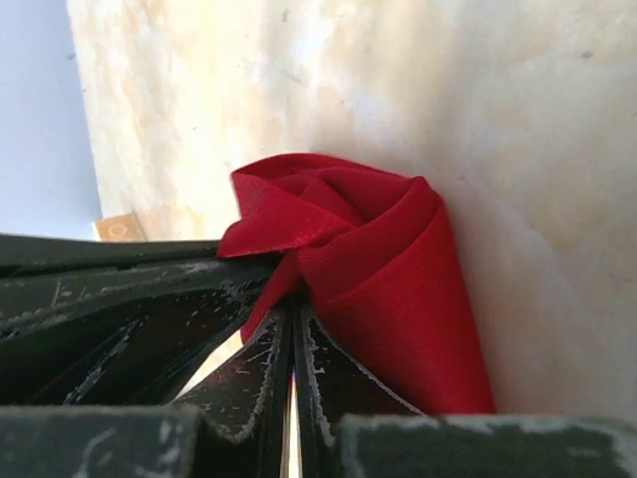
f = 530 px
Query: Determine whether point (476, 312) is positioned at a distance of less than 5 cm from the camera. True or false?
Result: False
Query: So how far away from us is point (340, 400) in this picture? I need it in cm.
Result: 7.8 cm, roughly.
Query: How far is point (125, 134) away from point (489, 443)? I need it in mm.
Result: 377 mm or so.
